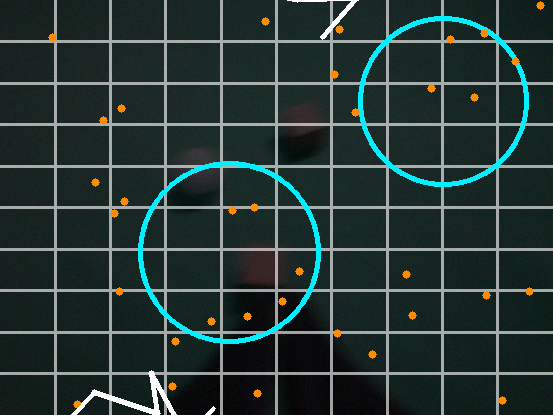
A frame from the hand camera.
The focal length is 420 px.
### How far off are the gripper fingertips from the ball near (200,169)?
23.6 centimeters

